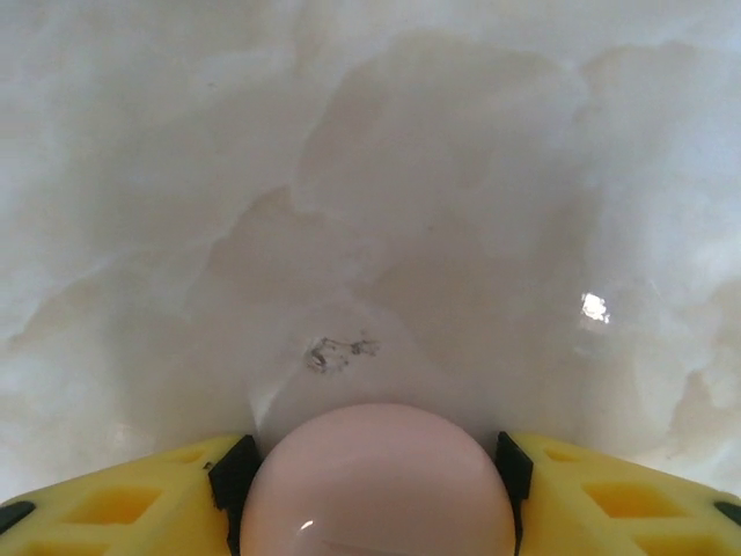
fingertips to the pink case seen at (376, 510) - 20 millimetres.
